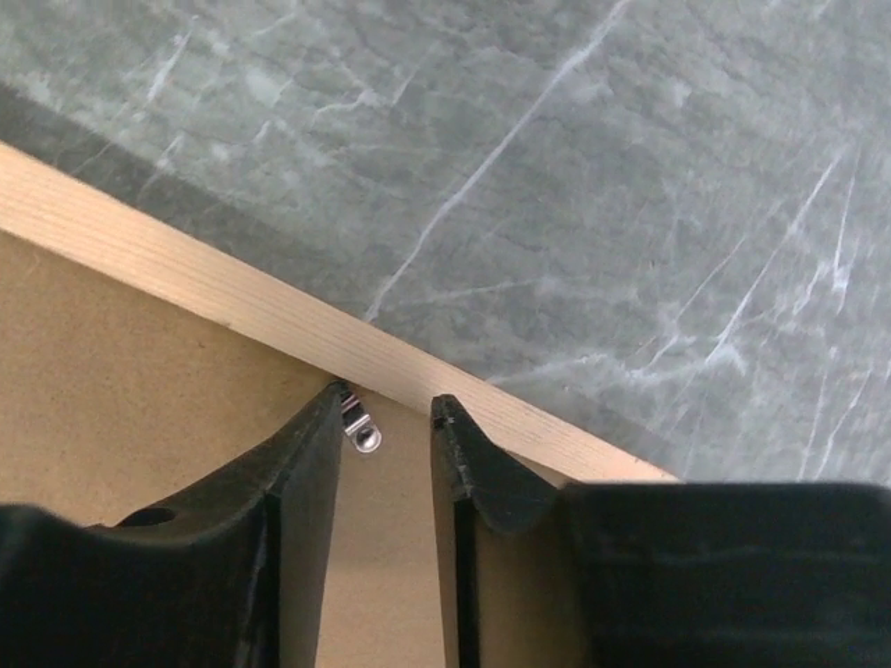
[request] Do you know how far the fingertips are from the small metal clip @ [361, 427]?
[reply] 0.019 m.
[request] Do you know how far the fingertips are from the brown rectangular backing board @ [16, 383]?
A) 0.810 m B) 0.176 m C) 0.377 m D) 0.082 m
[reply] D)
